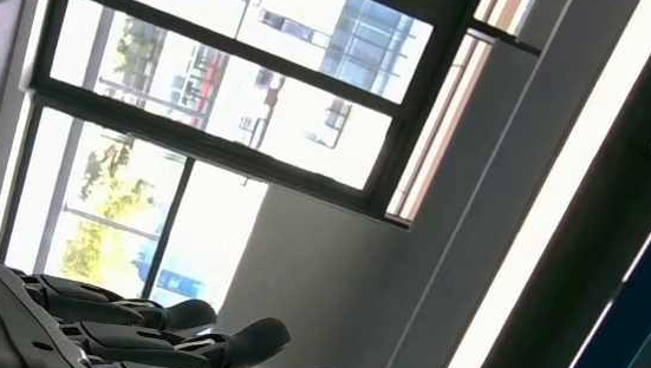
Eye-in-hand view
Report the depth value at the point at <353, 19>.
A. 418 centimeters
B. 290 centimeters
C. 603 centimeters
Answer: B
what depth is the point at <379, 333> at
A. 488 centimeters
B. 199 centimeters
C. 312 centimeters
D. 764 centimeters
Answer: C
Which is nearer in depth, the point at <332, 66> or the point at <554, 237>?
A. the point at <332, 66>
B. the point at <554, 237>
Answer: B
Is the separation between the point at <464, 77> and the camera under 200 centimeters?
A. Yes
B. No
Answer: B
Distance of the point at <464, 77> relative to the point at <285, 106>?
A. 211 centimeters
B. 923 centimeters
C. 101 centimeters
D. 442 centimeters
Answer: C
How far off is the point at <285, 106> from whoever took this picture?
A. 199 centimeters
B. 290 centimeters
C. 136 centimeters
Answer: B
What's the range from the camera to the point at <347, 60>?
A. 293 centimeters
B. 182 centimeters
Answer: A
